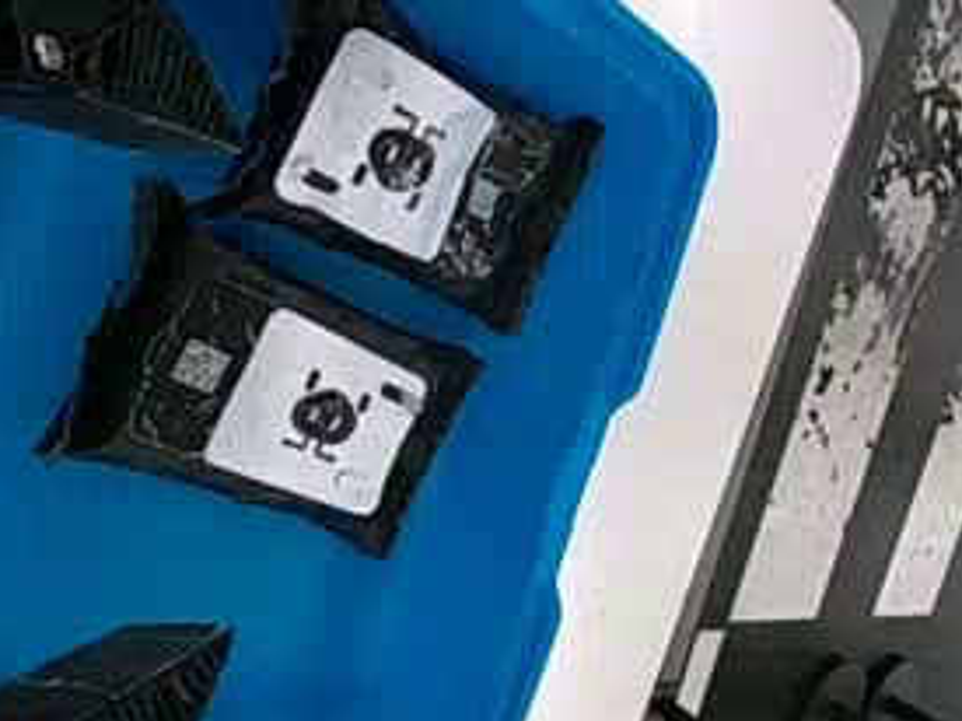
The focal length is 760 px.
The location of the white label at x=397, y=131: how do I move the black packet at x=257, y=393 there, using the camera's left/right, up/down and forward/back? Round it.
0.04m right / 0.08m up / 0.00m back
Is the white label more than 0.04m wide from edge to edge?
yes
